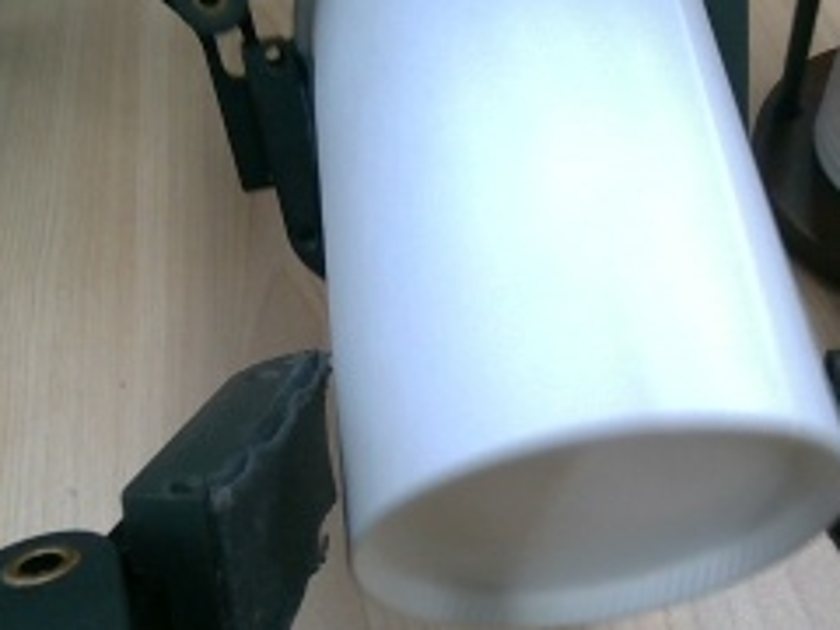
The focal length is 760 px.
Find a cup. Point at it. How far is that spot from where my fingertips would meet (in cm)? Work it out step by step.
Where the fingertips would meet: at (569, 404), depth: about 11.2 cm
Cup: at (565, 323), depth: about 6.9 cm
Forward = object depth - fingertip depth = 6.9 - 11.2 = -4.3 cm
Right of the fingertips: about -0.4 cm
Down from the fingertips: about -1.0 cm
Distance = sqrt(forward^2 + right^2 + down^2) = sqrt((-4.3)^2 + (-0.4)^2 + (-1.0)^2) = 4.4 cm
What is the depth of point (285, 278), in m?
0.239
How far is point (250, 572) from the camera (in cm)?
7.1
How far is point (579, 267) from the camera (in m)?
0.071
